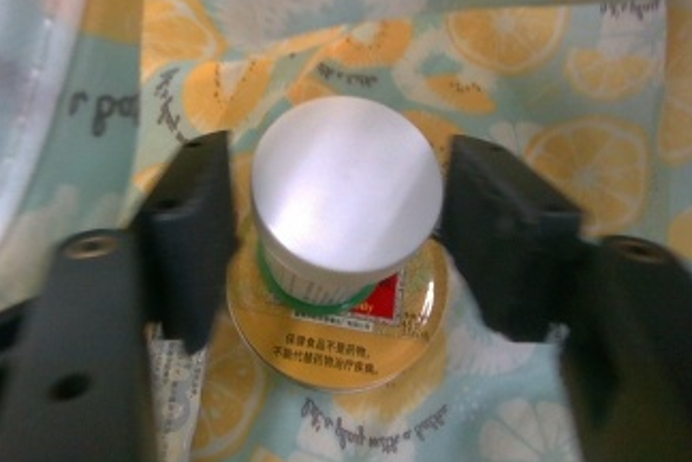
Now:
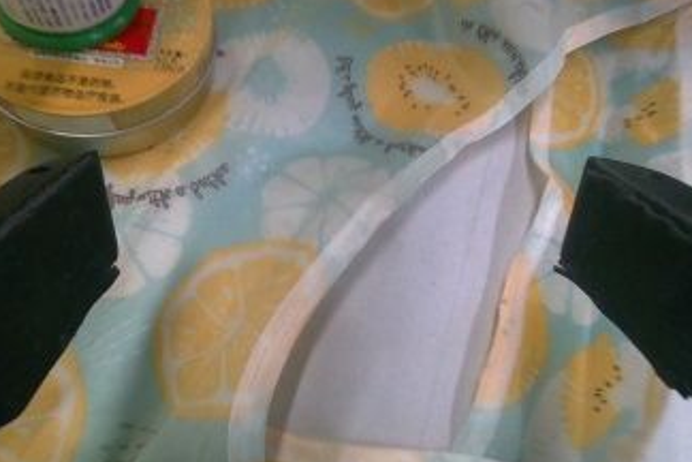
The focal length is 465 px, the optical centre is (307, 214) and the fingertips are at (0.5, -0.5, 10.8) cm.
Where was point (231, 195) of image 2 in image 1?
[449, 435]
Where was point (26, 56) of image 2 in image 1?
[288, 317]
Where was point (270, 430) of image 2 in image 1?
out of view
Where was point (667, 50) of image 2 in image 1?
out of view
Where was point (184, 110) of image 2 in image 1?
[416, 360]
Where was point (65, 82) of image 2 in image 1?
[325, 348]
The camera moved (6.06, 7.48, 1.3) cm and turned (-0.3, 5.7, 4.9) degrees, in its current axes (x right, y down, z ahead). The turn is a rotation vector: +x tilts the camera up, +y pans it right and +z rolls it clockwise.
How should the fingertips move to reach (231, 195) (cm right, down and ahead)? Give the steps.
Match in image 1: (449, 435)
Lens distortion: small
Without the rotation = (449, 435) rotated by (0.3, -5.7, -4.9) degrees = (417, 416)
Disparity in y = 416 - 195 = 221 px
Pixels from centre = 416 - 214 = 202 px
Depth = (focal length · move down - pixels from centre · move ahead) / disparity = (465 · 7.48 - 202 · 1.3) / 221 = (3478.2 - 262.6) / 221 = 3215.6 / 221 = 14.6 cm
Right of the camera = (x - centre x) · depth / focal length = (231 - 307) · 14.6 / 465 = -2.4 cm
Down from the camera = (y - centre y) · depth / focal length = (195 - 214) · 14.6 / 465 = -0.6 cm
Offset = (right, down, depth) - fingertips = (-2.4, -0.6, 14.6) - (0.5, -0.5, 10.8) = (-2.9, -0.1, 3.8) cm
Between the fingers? no
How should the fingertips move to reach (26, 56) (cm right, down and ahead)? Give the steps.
Match in image 1: (288, 317)
Lens distortion: small
Without the rotation = (288, 317) rotated by (0.3, -5.7, -4.9) degrees = (250, 319)
Disparity in y = 319 - 56 = 263 px
Pixels from centre = 319 - 214 = 105 px
Depth = (focal length · move down - pixels from centre · move ahead) / disparity = (465 · 7.48 - 105 · 1.3) / 263 = (3478.2 - 136.5) / 263 = 3341.7 / 263 = 12.7 cm
Right of the camera = (x - centre x) · depth / focal length = (26 - 307) · 12.7 / 465 = -7.7 cm
Down from the camera = (y - centre y) · depth / focal length = (56 - 214) · 12.7 / 465 = -4.3 cm
Offset = (right, down, depth) - fingertips = (-7.7, -4.3, 12.7) - (0.5, -0.5, 10.8) = (-8.2, -3.8, 1.9) cm
Between the fingers? no
